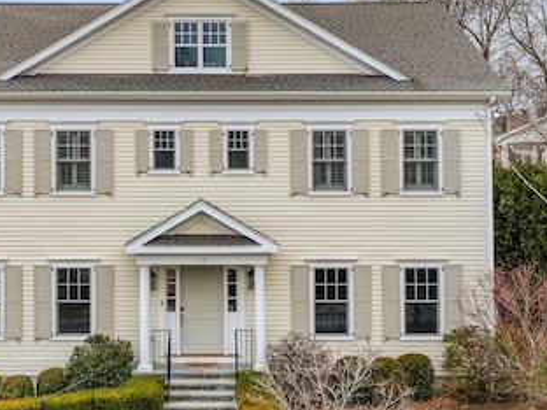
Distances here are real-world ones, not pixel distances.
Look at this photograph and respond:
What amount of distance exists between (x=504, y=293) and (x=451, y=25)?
8087 mm

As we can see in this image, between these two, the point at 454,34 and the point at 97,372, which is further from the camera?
the point at 454,34

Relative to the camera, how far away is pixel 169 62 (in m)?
16.1

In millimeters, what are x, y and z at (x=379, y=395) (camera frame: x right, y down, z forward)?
(2206, 4030, 14270)

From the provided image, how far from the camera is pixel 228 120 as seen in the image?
15966 mm

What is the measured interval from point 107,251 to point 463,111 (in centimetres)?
917

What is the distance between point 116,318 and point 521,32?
83.7 ft

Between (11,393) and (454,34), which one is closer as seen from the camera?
(11,393)

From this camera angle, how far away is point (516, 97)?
34699mm

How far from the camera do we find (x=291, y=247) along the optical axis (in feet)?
52.6

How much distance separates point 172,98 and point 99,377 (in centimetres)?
665

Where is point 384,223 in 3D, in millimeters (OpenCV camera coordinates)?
(2629, 446, 16286)

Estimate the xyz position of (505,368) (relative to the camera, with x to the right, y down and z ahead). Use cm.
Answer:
(490, 350, 1468)

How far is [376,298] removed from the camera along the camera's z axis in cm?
1618

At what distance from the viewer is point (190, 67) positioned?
16.2 meters

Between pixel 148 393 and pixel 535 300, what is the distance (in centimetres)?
875

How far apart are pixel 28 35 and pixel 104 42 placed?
3.11 meters

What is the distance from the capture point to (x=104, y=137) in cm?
1558

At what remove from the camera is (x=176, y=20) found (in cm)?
1614

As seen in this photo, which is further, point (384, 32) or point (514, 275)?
point (384, 32)

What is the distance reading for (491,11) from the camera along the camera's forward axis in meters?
34.5
